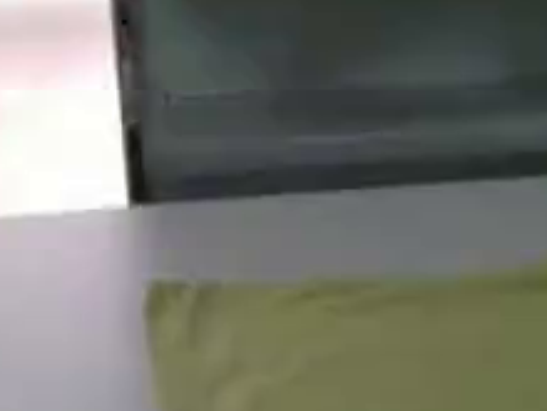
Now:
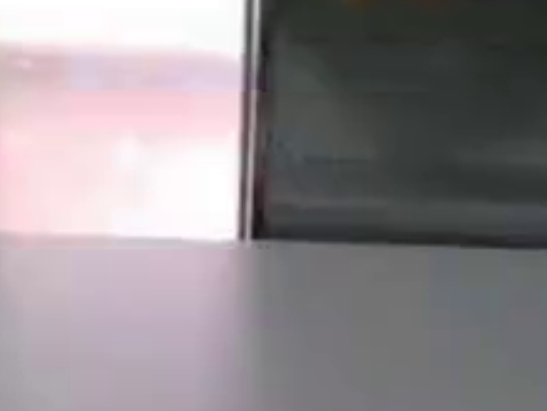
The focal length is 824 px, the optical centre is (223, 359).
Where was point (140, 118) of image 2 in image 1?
[14, 73]
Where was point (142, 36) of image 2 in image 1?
out of view
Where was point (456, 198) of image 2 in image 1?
[330, 128]
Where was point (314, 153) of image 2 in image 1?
[192, 94]
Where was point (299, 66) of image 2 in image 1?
[165, 7]
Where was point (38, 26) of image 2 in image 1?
out of view
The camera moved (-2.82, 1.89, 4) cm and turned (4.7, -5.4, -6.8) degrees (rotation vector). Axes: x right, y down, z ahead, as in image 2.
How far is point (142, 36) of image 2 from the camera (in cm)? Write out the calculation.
Same point in image 1: out of view, so can't triangulate
Depth ~ 165.3 cm
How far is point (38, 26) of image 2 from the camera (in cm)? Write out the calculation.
Same point in image 1: out of view, so can't triangulate
Depth ~ 167.4 cm
